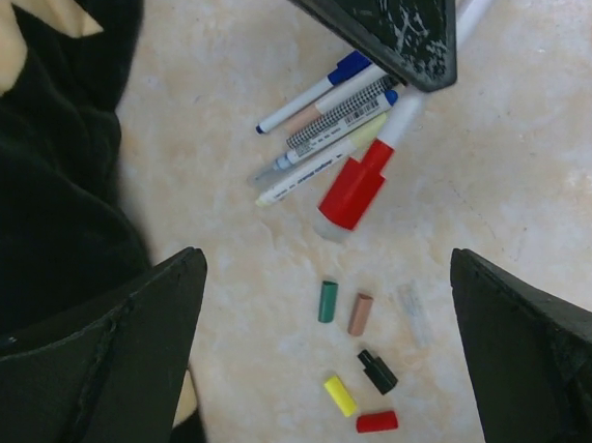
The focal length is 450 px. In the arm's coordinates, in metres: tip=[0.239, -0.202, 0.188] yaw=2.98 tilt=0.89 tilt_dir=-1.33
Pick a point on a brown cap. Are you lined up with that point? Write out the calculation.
Brown cap: pixel (363, 299)
Going straight down, the gripper lands at: (439, 216)
Gap right in the image: about -0.051 m
Gap up in the image: about -0.062 m
Image right, in the arm's axes = (cos(yaw), sin(yaw)) = (cos(2.98), sin(2.98)) = (-0.987, 0.161)
Image up, in the arm's axes = (-sin(yaw), cos(yaw)) = (-0.161, -0.987)
Move = gap right * image right + gap up * image up = -0.051 * (-0.987, 0.161) + (-0.062) * (-0.161, -0.987) = (0.060, 0.053) m
Goal = tip + move = (0.239, -0.202) + (0.060, 0.053) = (0.299, -0.149) m
Distance to move = sqrt(0.060^2 + 0.053^2) = 0.080 m
Lined up (within 0.02 m)? 0.080 >= 0.02, so no
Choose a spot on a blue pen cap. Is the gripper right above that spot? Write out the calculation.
Blue pen cap: pixel (339, 77)
Going straight down, the gripper lands at: (439, 216)
Gap right in the image: about -0.071 m
Gap up in the image: about 0.098 m
Image right, in the arm's axes = (cos(yaw), sin(yaw)) = (cos(2.98), sin(2.98)) = (-0.987, 0.161)
Image up, in the arm's axes = (-sin(yaw), cos(yaw)) = (-0.161, -0.987)
Move = gap right * image right + gap up * image up = -0.071 * (-0.987, 0.161) + 0.098 * (-0.161, -0.987) = (0.054, -0.108) m
Goal = tip + move = (0.239, -0.202) + (0.054, -0.108) = (0.293, -0.310) m
Distance to move = sqrt(0.054^2 + (-0.108)^2) = 0.121 m
Lined up (within 0.02 m)? 0.121 >= 0.02, so no
